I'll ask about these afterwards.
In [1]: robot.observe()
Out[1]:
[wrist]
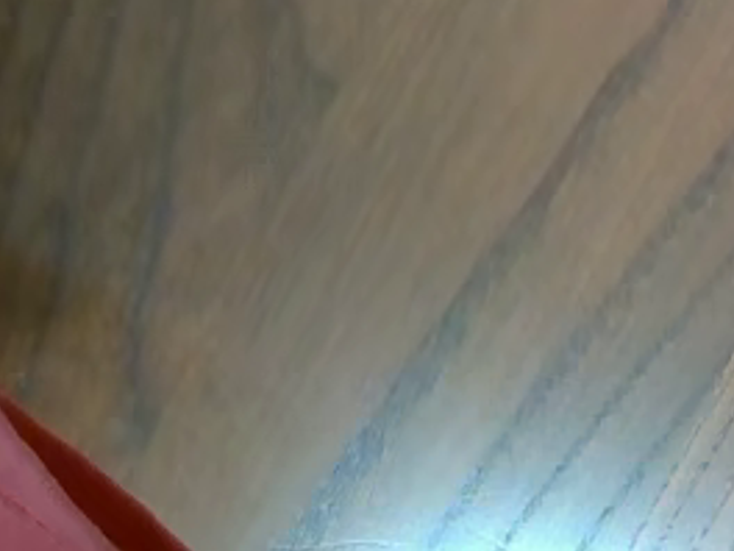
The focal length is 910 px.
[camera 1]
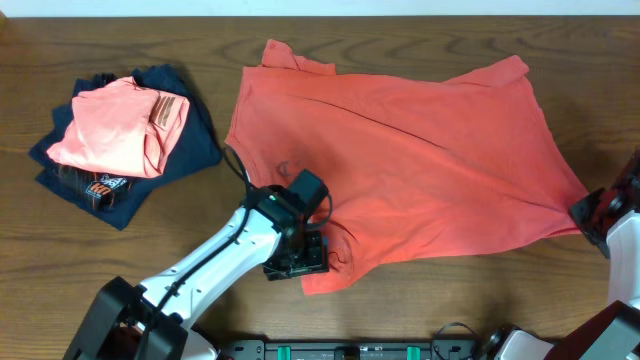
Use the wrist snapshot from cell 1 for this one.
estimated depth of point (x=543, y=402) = 18.9 centimeters
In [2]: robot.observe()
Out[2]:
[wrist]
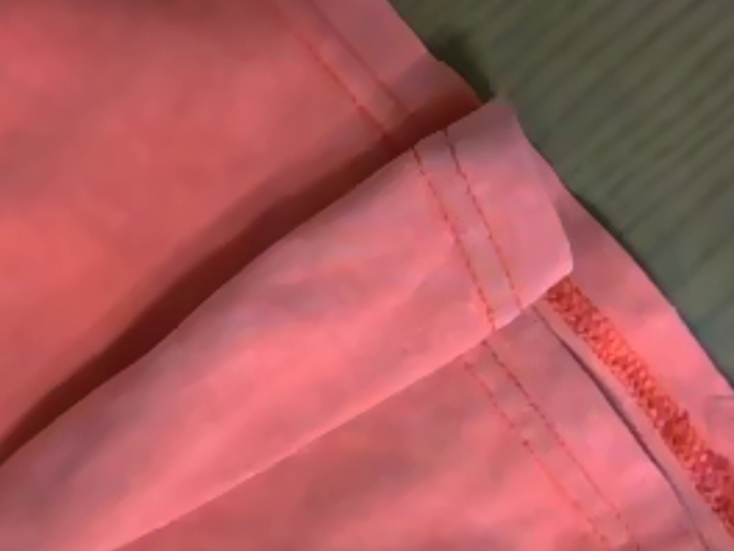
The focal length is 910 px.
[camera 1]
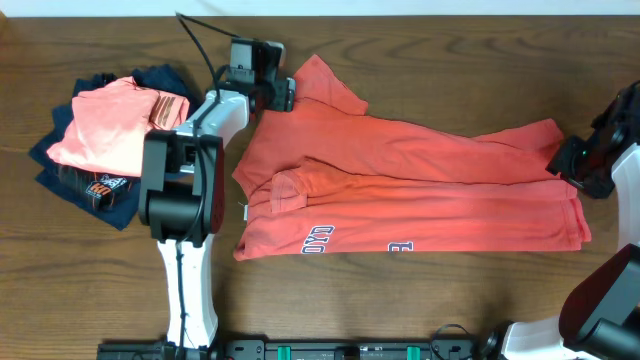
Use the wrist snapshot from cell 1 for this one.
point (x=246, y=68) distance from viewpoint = 17.7 centimeters
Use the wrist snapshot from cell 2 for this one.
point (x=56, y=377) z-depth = 19.4 centimeters
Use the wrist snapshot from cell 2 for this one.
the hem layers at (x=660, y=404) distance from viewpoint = 20.8 centimeters
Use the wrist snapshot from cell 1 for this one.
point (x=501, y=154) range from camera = 18.7 centimeters
